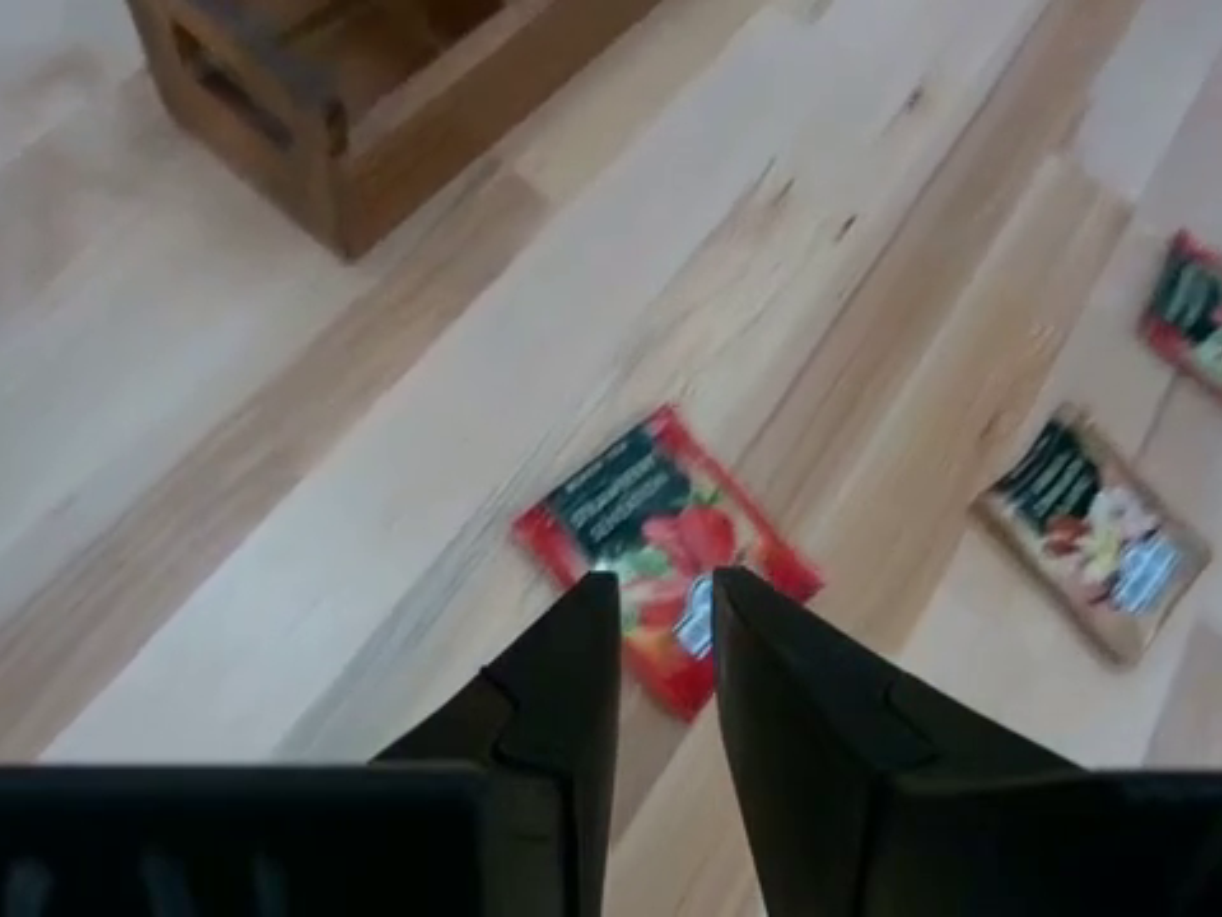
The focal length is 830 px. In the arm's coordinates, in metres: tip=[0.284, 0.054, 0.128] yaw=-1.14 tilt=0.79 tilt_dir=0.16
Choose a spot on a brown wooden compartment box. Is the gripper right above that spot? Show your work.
Brown wooden compartment box: at (400, 103)
Going straight down, the gripper lands at: (509, 719)
Gap right in the image ≈ -0.046 m
Gap up in the image ≈ 0.154 m
Image right, in the arm's axes = (cos(yaw), sin(yaw)) = (cos(-1.14), sin(-1.14)) = (0.418, -0.909)
Image up, in the arm's axes = (-sin(yaw), cos(yaw)) = (0.909, 0.418)
Move = gap right × image right + gap up × image up = -0.046 × (0.418, -0.909) + 0.154 × (0.909, 0.418) = (0.121, 0.106) m
New position = tip + move = (0.284, 0.054) + (0.121, 0.106) = (0.405, 0.160) m
Distance to move = √(0.121² + 0.106²) = 0.161 m
Lined up (within 0.02 m)? 0.161 ≥ 0.02, so no
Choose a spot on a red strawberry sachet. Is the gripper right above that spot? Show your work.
Red strawberry sachet: at (650, 518)
Going straight down, the gripper lands at: (509, 719)
Gap right in the image ≈ 0.039 m
Gap up in the image ≈ 0.059 m
Image right, in the arm's axes = (cos(yaw), sin(yaw)) = (cos(-1.14), sin(-1.14)) = (0.418, -0.909)
Image up, in the arm's axes = (-sin(yaw), cos(yaw)) = (0.909, 0.418)
Move = gap right × image right + gap up × image up = 0.039 × (0.418, -0.909) + 0.059 × (0.909, 0.418) = (0.070, -0.011) m
New position = tip + move = (0.284, 0.054) + (0.070, -0.011) = (0.354, 0.043) m
Distance to move = √(0.070² + (-0.011)²) = 0.071 m
Lined up (within 0.02 m)? 0.071 ≥ 0.02, so no
